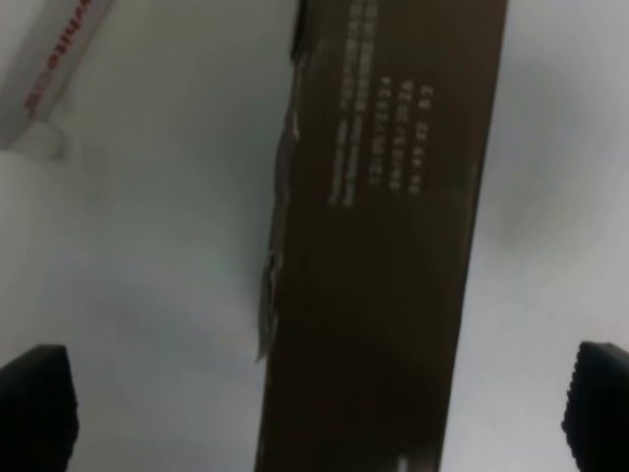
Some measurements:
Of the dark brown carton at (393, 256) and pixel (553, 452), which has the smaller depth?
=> the dark brown carton at (393, 256)
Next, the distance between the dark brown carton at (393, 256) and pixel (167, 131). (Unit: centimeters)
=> approx. 9.2 centimetres
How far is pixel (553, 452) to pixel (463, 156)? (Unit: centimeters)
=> approx. 11.1 centimetres
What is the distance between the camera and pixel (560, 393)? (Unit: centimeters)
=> approx. 16.5 centimetres
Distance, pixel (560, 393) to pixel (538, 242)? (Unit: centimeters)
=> approx. 4.3 centimetres
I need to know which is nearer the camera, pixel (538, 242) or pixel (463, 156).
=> pixel (463, 156)
